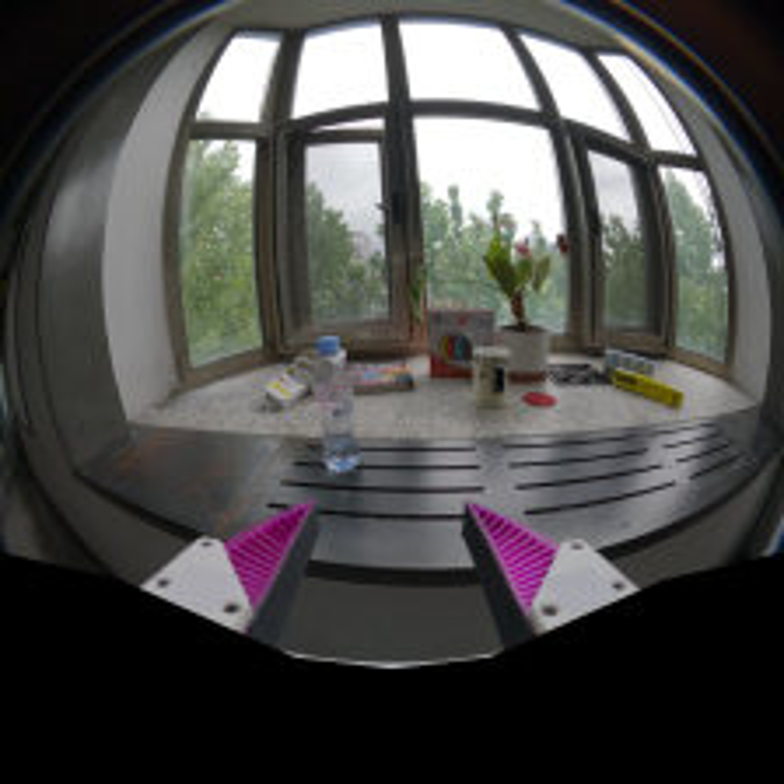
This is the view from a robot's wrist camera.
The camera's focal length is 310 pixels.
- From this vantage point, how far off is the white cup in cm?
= 66.1
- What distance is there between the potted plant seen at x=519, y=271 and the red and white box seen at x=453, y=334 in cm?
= 32.2
